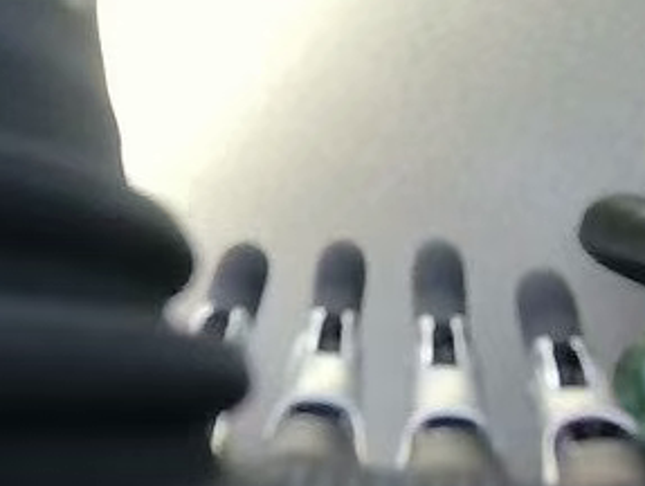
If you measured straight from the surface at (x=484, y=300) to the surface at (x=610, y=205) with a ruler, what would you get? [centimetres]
13.5 centimetres

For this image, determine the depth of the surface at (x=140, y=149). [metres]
0.737 metres

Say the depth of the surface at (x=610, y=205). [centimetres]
58.1 centimetres

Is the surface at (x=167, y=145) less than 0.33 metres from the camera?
no

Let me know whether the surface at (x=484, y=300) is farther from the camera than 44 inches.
no

